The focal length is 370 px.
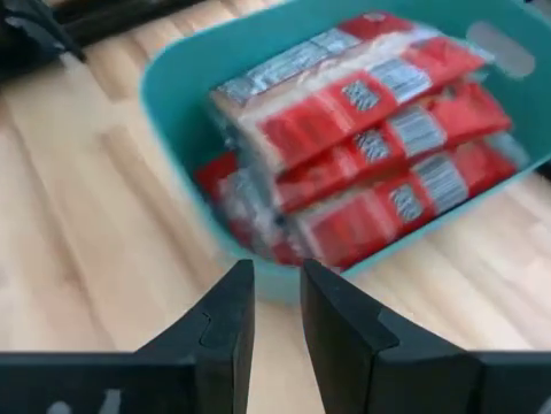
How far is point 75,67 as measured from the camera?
395 mm

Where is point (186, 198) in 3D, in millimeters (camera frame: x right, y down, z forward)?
(-79, -8, 323)

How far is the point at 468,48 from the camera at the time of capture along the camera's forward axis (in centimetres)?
26.9

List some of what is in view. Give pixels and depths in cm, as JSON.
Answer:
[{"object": "popcorn bags", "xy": [374, 128], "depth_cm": 24.7}, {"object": "basket", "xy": [180, 69], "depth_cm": 25.0}]

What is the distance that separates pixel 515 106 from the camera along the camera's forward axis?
29.9 cm

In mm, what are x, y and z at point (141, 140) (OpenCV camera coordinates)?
(-131, -64, 352)

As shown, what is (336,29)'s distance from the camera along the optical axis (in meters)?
0.302

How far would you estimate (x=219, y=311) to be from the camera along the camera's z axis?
7.1cm

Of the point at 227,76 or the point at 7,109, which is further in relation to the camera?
the point at 7,109

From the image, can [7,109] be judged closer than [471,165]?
No

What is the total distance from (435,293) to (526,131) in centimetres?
13.9

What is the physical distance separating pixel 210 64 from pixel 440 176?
0.180 m

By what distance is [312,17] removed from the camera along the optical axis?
0.288 m

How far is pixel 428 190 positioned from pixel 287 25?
0.158m

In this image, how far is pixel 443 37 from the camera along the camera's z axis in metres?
0.278

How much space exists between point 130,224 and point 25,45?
9.76 inches

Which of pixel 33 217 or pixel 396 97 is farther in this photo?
pixel 33 217

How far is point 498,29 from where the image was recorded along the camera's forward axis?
11.47 inches
